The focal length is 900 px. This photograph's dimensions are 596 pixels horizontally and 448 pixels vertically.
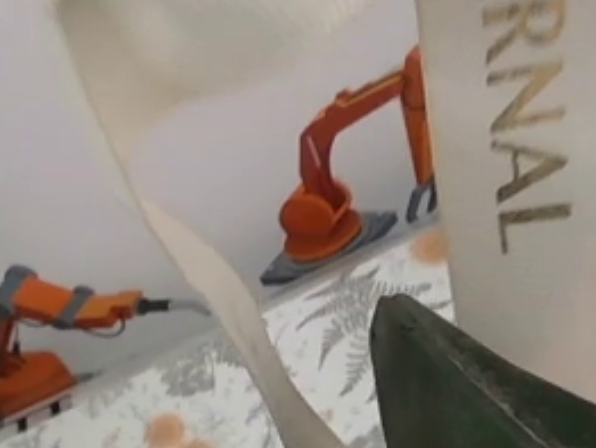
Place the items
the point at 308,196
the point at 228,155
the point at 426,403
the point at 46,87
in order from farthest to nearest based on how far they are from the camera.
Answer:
the point at 308,196, the point at 228,155, the point at 46,87, the point at 426,403

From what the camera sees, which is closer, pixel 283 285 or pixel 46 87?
pixel 46 87

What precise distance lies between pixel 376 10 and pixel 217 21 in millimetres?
589

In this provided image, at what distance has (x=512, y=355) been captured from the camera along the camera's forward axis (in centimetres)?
12.9

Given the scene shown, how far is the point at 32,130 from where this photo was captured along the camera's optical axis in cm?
61.5

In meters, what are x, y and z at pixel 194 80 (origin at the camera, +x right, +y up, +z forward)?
(-0.010, 0.014, 0.085)

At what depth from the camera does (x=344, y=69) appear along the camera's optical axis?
66.7cm

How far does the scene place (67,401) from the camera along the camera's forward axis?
0.716m

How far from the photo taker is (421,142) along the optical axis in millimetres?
729

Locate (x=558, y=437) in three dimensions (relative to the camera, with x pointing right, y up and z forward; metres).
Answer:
(0.025, -0.021, 0.090)

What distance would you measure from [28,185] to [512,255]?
566mm

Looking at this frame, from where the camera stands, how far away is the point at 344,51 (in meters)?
0.658

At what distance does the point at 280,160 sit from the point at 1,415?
326mm

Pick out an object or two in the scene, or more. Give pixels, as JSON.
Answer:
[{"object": "lettered ribbon", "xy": [540, 64]}]

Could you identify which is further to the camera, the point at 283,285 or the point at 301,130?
the point at 283,285

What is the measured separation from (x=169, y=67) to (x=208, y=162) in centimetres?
59.6

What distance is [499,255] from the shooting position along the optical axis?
0.120 m

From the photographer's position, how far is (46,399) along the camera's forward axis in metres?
0.747
